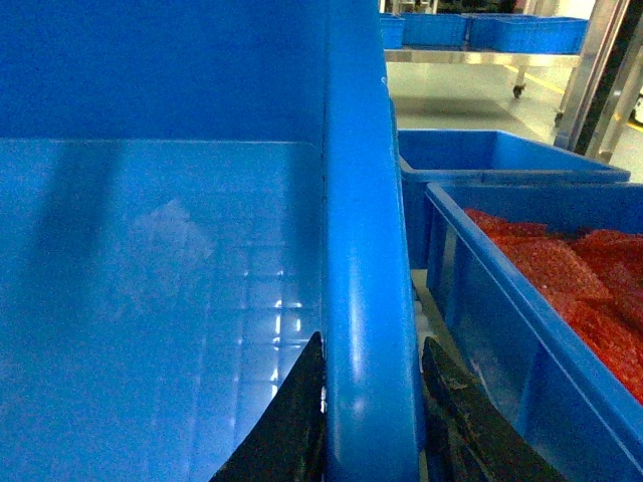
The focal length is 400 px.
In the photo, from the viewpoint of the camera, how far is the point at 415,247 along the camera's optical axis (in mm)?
631

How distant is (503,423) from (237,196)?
0.237m

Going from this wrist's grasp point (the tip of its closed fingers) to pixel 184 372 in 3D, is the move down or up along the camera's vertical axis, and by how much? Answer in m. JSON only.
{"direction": "down", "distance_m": 0.047}

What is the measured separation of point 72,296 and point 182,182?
101 mm

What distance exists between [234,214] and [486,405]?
0.225 meters

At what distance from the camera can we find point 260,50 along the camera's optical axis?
0.803 ft

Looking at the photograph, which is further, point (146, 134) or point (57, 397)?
point (146, 134)

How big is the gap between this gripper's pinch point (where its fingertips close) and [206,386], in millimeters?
154

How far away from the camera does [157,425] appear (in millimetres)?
217

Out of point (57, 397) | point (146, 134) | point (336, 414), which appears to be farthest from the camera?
point (146, 134)

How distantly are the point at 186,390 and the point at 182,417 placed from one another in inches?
0.55

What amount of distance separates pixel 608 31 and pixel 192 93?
2.726ft

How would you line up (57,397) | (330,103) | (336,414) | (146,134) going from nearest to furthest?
(336,414)
(330,103)
(57,397)
(146,134)

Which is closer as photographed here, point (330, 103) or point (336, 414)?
point (336, 414)

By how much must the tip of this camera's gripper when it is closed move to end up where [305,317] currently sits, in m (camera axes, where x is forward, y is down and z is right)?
(0.142, 0.019, -0.023)

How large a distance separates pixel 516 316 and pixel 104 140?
0.348m

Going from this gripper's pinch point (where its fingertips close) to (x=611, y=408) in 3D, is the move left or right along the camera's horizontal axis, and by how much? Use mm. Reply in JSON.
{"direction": "right", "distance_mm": 143}

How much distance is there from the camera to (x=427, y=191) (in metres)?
0.592

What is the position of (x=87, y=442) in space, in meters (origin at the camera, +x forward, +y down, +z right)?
(0.213, 0.103, -0.128)

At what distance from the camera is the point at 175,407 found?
0.725 feet

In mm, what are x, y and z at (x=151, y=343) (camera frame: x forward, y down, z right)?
(235, 56, -104)

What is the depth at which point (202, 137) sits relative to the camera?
29.2 cm

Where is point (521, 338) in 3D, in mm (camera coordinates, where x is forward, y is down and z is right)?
(317, 71, 153)

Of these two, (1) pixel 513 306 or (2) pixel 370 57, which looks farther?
(1) pixel 513 306

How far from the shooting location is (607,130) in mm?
860

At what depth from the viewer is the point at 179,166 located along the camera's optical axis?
28.8 cm

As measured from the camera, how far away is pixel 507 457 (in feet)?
0.211
